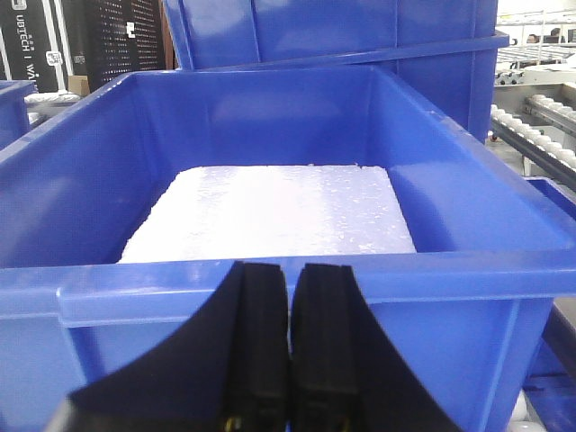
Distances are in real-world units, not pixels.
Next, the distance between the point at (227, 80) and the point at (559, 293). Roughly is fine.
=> Around 499mm
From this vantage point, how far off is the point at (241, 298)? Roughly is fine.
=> Around 99mm
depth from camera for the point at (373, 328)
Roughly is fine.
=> Around 90mm
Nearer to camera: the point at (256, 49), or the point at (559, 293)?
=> The point at (559, 293)
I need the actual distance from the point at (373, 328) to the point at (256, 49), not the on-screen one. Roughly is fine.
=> Around 577mm
